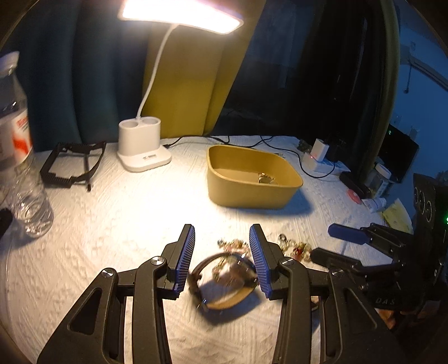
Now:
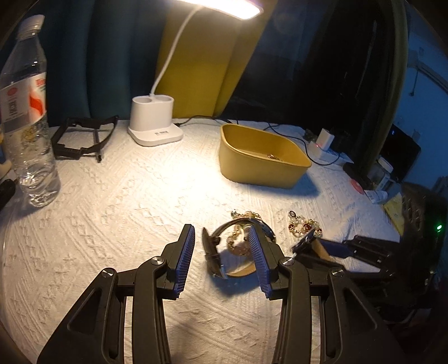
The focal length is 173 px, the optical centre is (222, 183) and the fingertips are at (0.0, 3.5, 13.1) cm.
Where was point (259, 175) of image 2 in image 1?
[247, 199]
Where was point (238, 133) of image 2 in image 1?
[226, 155]
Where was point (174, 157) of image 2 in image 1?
[161, 183]
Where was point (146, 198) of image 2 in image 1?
[134, 229]
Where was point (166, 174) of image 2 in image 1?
[153, 202]
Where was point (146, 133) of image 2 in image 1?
[134, 158]
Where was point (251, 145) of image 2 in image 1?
[239, 166]
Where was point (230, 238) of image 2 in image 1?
[215, 269]
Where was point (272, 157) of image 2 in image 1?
[262, 178]
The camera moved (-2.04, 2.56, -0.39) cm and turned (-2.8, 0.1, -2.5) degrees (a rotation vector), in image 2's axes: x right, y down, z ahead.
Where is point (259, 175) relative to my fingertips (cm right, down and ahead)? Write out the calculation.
Match in image 1: (247, 199)
Lens distortion: small
Without the rotation = (247, 199) rotated by (2.8, -0.1, 2.5) degrees = (246, 192)
Disparity in y = 192 - 175 = 17 px
Pixels from centre = 192 - 183 = 9 px
Depth = (focal length * move down - pixels from centre * move ahead) / disparity = (173 * 2.56 - 9 * (-0.39)) / 17 = (442.88 - (-3.51)) / 17 = 446.39 / 17 = 26.3 cm
Right of the camera: about 5.8 cm
Down from the camera: about -1.2 cm
Offset = (right, down, depth) - fingertips = (5.8, -1.2, 26.3) - (0.0, 3.5, 13.1) = (5.8, -4.7, 13.2) cm
Between the fingers? no
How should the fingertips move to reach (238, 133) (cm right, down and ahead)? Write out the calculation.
Match in image 1: (226, 155)
Lens distortion: too large to triangulate
Depth by eye: about 32.6 cm
Right of the camera: about 3.3 cm
Down from the camera: about -9.6 cm
Offset = (right, down, depth) - fingertips = (3.3, -9.6, 32.6) - (0.0, 3.5, 13.1) = (3.3, -13.1, 19.5) cm
Between the fingers? no
